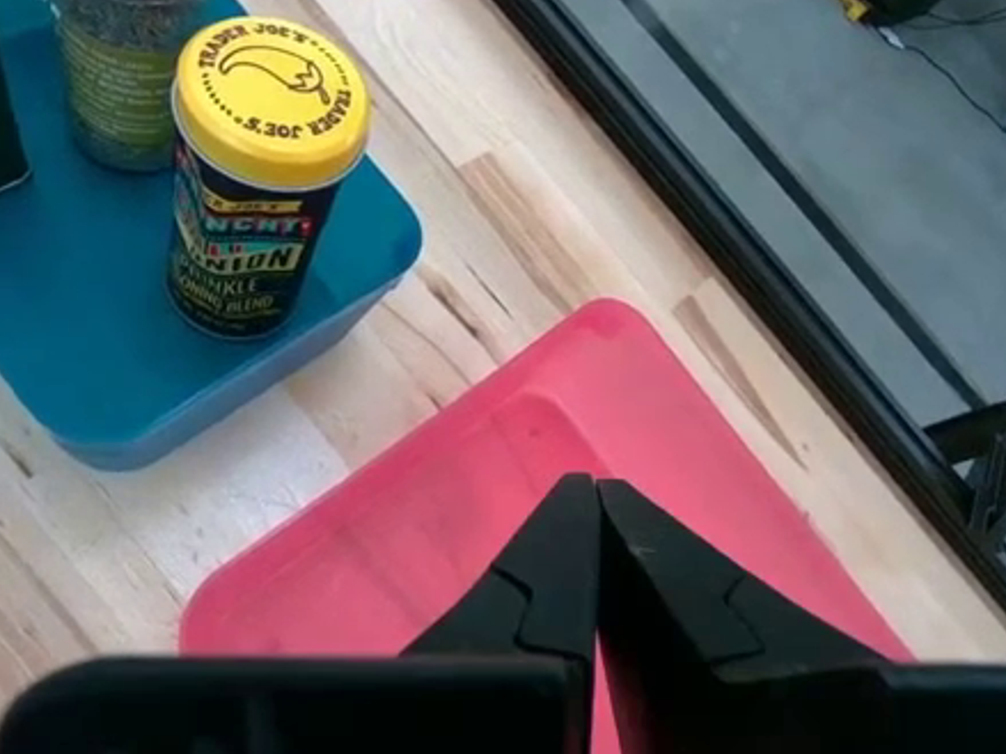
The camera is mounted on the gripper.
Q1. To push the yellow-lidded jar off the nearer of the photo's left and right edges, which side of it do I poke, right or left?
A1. right

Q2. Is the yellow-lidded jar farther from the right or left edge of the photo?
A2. right

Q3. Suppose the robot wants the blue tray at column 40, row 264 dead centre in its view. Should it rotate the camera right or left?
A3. left

